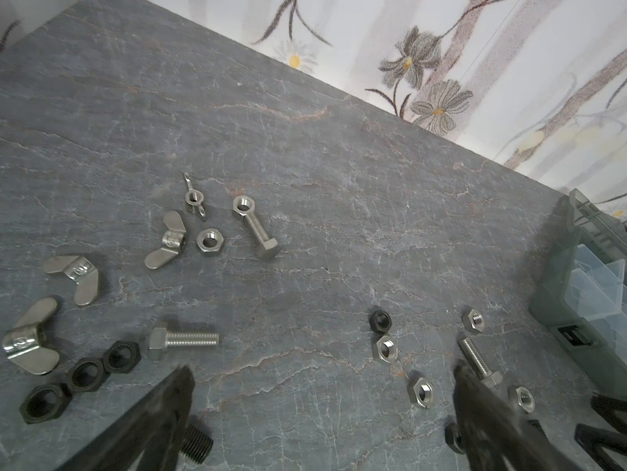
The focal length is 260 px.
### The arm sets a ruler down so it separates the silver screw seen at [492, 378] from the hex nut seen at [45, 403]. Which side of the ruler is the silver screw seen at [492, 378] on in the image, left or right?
right

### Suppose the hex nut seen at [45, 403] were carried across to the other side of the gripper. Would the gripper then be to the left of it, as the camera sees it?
yes

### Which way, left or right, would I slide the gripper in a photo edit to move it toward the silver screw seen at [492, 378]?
right

